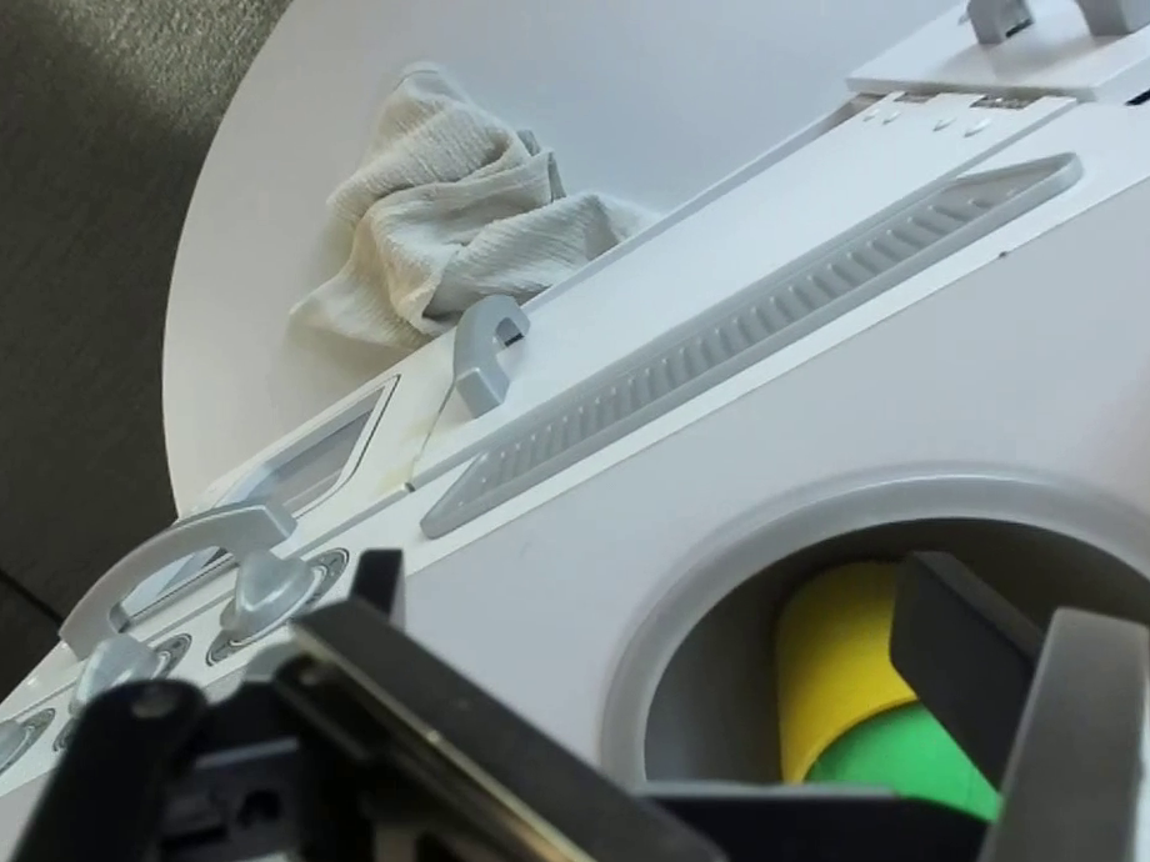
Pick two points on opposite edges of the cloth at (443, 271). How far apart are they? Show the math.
True size ≈ 16.9 cm
Edge pixels: (394, 345), (534, 138)
Size in the image = √((534 - 394)² + (345 - 138)²) = 250 px
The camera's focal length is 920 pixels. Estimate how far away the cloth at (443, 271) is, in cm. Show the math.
Depth = focal length · true size / size in the image = 920 · 16.9 / 250 = 62.2 cm
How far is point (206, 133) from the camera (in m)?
1.384
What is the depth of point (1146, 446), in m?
0.206
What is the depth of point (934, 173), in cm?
27.0
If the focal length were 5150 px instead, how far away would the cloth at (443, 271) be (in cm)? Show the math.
Depth = focal length · true size / size in the image = 5150 · 16.9 / 250 = 348.1 cm
